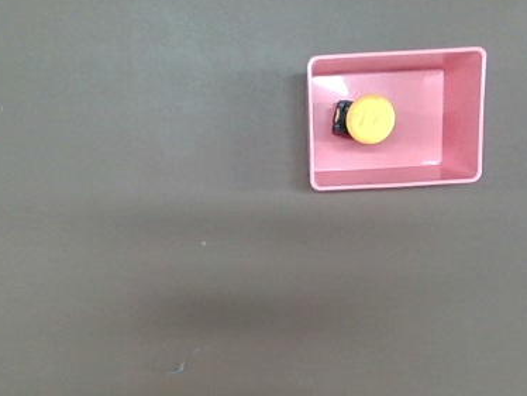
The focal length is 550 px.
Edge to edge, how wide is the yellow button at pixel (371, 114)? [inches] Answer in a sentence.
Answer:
For the yellow button at pixel (371, 114), the width is 1.5 inches.
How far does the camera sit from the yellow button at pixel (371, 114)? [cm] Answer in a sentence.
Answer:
The yellow button at pixel (371, 114) appears at a camera distance of 43.2 centimetres.
